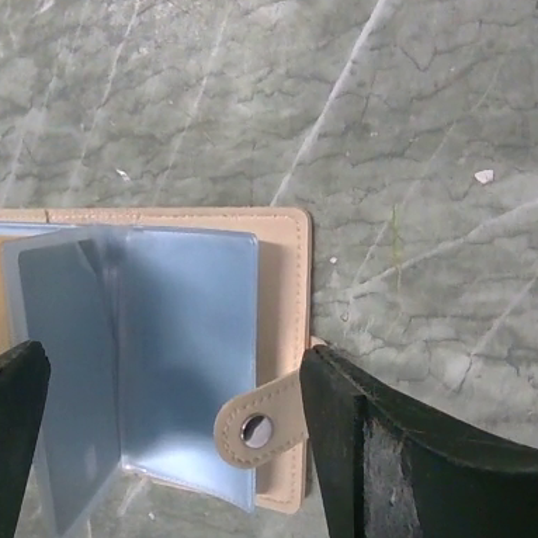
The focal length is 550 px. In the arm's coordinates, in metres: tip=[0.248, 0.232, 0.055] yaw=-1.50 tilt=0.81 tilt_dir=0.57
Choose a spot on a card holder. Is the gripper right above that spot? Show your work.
Card holder: pixel (149, 277)
Going straight down, the gripper lands at: (236, 320)
Error right in the picture ~ -0.032 m
Error up in the picture ~ 0.012 m
Picture right, in the arm's axes = (cos(yaw), sin(yaw)) = (cos(-1.50), sin(-1.50)) = (0.071, -0.997)
Picture up, in the arm's axes = (-sin(yaw), cos(yaw)) = (0.997, 0.071)
Move = error right * picture right + error up * picture up = -0.032 * (0.071, -0.997) + 0.012 * (0.997, 0.071) = (0.010, 0.033) m
New position = tip + move = (0.248, 0.232) + (0.010, 0.033) = (0.258, 0.265) m
Distance to move = sqrt(0.010**2 + 0.033**2) = 0.034 m
Lined up (within 0.02 m)? 0.034 >= 0.02, so no
